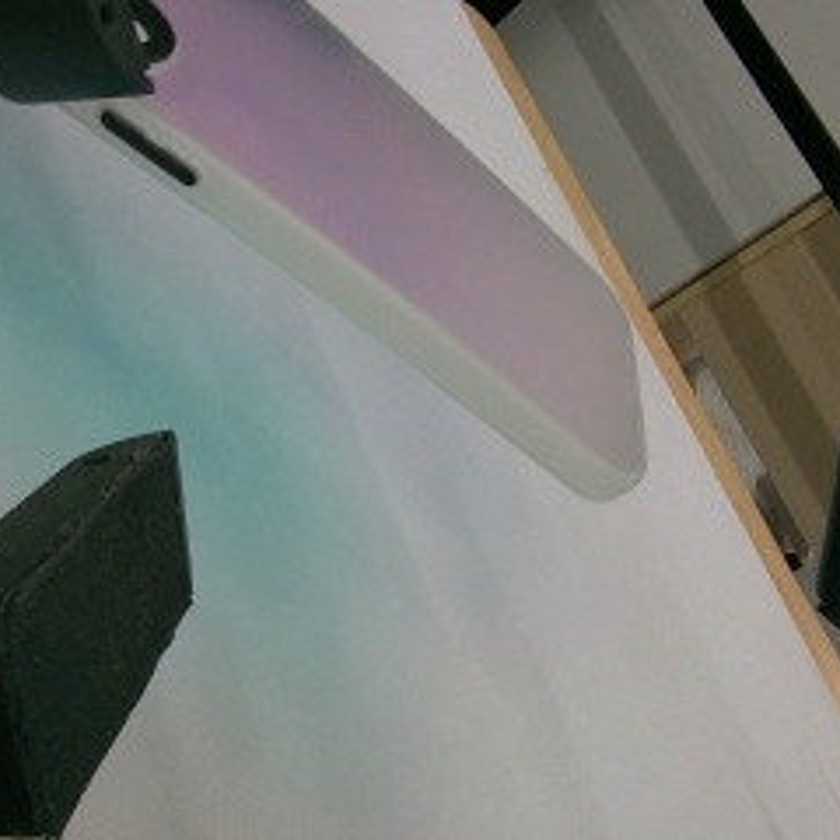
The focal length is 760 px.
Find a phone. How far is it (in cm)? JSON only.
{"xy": [278, 131], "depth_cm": 13.0}
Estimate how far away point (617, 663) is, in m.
0.271
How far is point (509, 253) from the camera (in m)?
0.169
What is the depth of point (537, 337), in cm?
15.2
